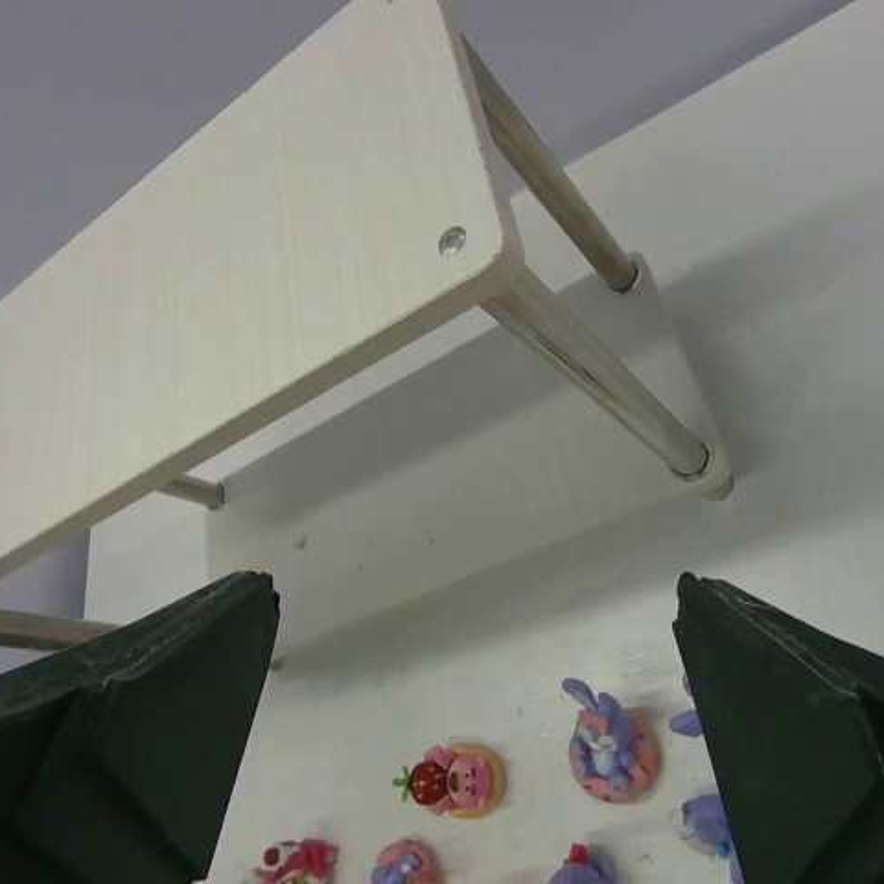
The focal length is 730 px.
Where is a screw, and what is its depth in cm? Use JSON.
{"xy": [453, 238], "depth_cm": 26.3}
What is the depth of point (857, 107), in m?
0.57
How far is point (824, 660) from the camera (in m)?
0.08
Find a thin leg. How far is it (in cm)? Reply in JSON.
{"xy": [527, 308], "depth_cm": 28.3}
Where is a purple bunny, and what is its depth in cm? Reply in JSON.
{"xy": [601, 750], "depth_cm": 48.2}
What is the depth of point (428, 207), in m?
0.28
